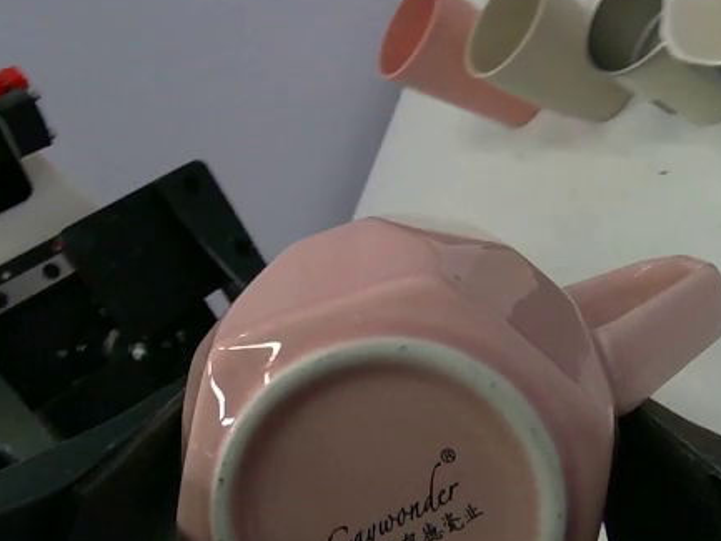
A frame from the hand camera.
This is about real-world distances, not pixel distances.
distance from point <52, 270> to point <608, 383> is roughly 207 mm
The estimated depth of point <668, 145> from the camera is 406 mm.
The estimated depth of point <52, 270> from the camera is 242 mm.
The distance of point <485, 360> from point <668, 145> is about 385 mm.
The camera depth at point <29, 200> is 250 mm.
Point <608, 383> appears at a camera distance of 101 mm.
